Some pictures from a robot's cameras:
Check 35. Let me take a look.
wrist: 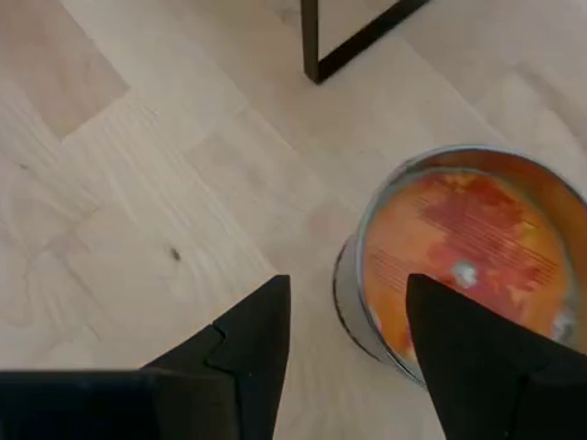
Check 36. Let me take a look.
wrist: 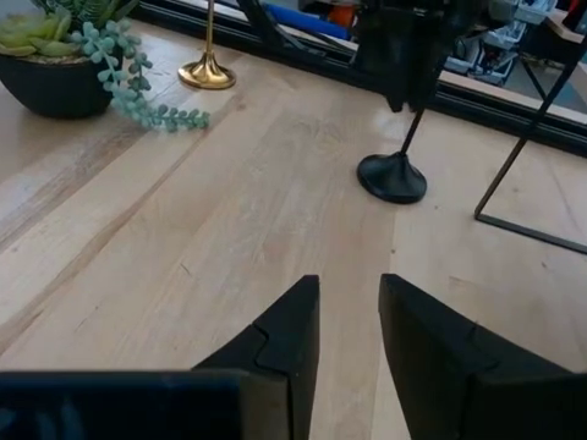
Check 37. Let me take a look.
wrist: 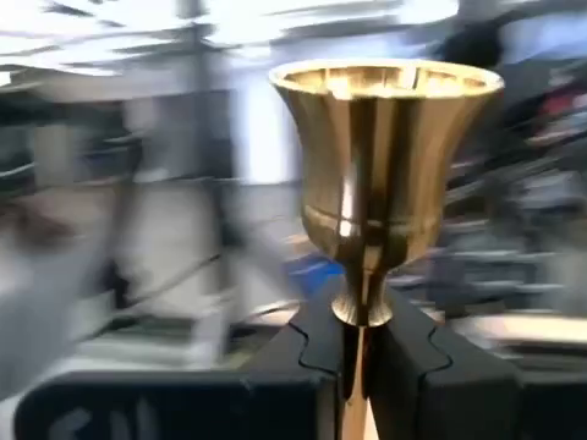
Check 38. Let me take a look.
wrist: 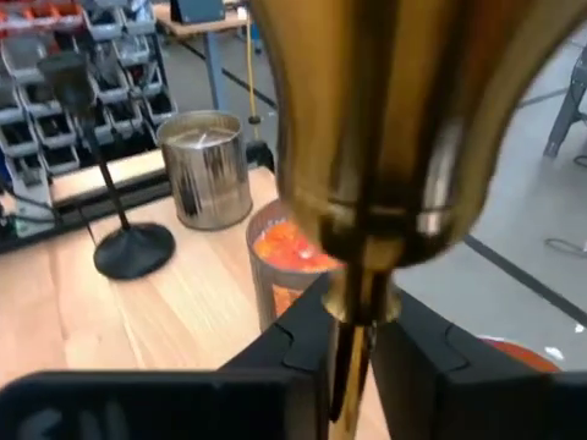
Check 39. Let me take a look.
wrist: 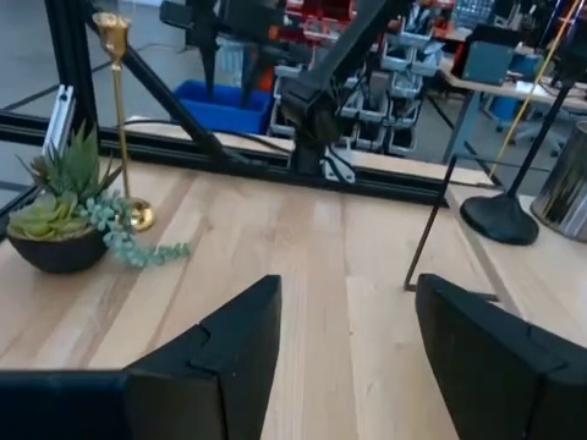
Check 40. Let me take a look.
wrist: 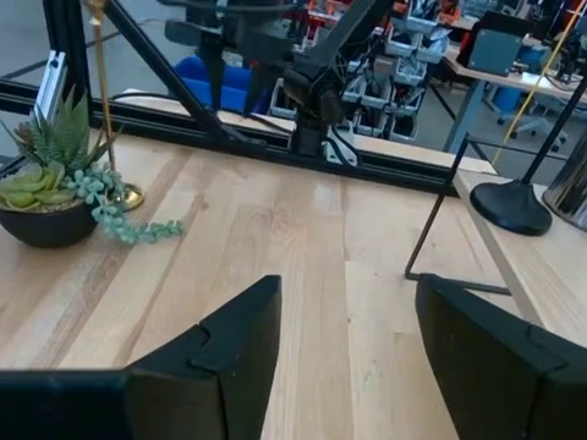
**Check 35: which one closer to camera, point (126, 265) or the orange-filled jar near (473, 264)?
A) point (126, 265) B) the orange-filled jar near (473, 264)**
B) the orange-filled jar near (473, 264)

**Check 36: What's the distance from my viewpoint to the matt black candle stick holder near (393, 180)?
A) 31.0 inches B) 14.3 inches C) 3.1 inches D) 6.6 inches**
B) 14.3 inches

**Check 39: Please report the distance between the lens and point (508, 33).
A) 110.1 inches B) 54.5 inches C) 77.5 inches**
C) 77.5 inches

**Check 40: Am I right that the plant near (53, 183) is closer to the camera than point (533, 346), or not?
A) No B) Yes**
A) No

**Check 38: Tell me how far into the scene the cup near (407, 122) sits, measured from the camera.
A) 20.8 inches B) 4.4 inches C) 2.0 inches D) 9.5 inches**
C) 2.0 inches

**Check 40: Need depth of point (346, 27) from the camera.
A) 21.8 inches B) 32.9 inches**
A) 21.8 inches

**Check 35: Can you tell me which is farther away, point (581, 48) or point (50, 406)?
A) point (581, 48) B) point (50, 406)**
A) point (581, 48)

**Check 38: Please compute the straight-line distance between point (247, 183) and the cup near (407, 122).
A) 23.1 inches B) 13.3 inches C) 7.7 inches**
B) 13.3 inches

